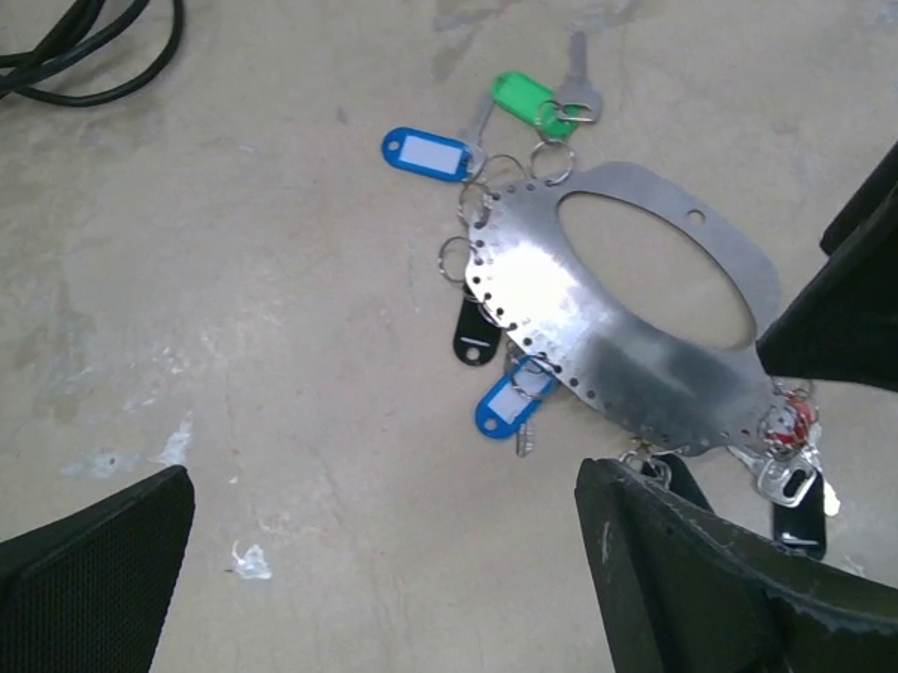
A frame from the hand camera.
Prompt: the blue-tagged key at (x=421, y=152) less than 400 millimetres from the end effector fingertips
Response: yes

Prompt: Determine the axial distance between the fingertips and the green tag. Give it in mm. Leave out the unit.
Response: 246

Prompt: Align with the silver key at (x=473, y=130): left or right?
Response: right

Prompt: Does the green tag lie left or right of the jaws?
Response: right

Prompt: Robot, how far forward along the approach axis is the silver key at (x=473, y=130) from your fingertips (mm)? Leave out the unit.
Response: 232

